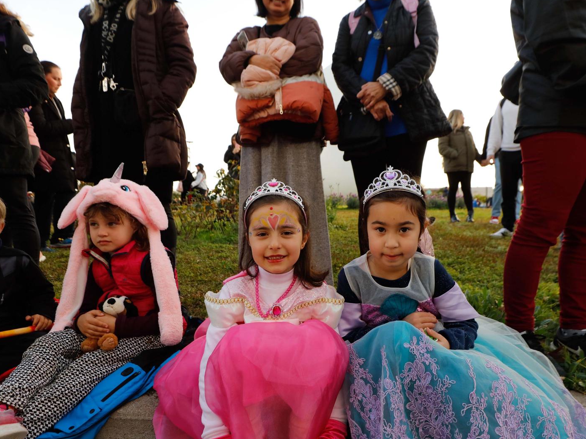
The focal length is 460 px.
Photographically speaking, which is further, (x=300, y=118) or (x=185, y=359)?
(x=300, y=118)

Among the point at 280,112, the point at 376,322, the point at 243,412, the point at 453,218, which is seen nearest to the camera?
the point at 243,412

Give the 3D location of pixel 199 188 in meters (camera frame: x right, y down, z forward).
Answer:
(-2.00, -0.67, 10.07)

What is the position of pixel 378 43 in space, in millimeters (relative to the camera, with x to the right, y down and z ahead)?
(537, -1103, 2915)

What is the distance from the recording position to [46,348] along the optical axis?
2213 mm

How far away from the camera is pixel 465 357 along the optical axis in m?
1.58

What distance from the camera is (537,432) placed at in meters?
1.49

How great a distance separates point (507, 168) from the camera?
6.31 m

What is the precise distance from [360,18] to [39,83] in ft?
6.81

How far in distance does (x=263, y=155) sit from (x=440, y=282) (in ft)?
5.14

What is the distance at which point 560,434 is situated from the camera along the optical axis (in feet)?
4.91

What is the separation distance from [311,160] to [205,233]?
4.09 meters

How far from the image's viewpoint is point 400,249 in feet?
6.28

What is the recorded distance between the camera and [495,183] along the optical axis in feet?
27.8

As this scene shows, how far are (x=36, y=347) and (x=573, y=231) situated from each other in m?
2.69

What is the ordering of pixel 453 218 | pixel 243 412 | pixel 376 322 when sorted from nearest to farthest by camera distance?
pixel 243 412 < pixel 376 322 < pixel 453 218

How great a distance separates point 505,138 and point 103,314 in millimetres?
5728

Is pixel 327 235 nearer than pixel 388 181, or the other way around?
pixel 388 181

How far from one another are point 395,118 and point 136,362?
6.63ft

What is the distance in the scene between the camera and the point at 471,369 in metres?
1.54

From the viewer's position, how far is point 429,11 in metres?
2.86

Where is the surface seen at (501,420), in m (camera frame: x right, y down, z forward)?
(0.70, 0.67, 1.48)

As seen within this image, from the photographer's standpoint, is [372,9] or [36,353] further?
[372,9]
